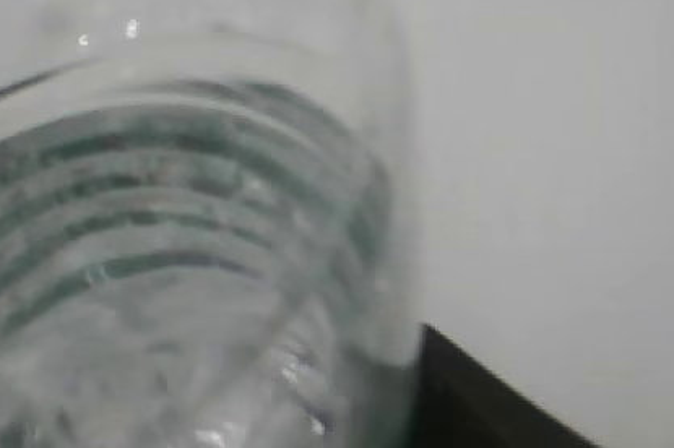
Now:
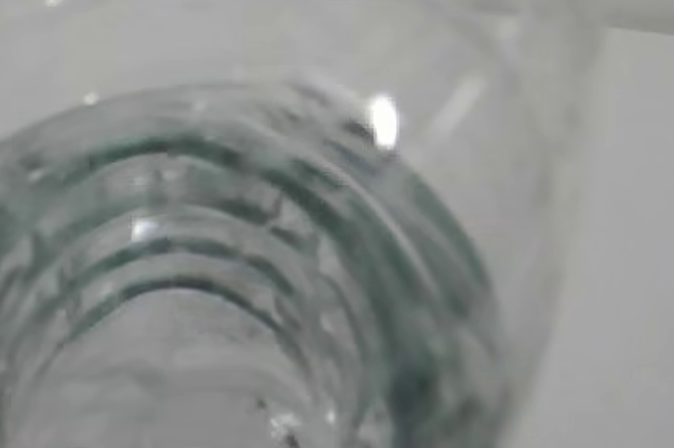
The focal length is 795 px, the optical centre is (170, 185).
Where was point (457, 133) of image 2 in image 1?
out of view
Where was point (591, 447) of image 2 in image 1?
out of view
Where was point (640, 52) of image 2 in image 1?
out of view
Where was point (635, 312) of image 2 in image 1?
out of view
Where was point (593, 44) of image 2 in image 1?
out of view
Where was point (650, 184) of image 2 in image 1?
out of view
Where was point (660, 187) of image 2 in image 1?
out of view
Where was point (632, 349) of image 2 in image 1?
out of view
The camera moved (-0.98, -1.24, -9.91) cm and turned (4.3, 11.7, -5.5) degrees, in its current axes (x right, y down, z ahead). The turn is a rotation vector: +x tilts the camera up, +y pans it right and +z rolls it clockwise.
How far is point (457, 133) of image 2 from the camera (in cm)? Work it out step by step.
Same point in image 1: out of view, so can't triangulate
Depth by eye ≈ 36.5 cm
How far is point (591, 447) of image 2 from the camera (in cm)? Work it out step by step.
Same point in image 1: out of view, so can't triangulate
Depth by eye ≈ 23.2 cm
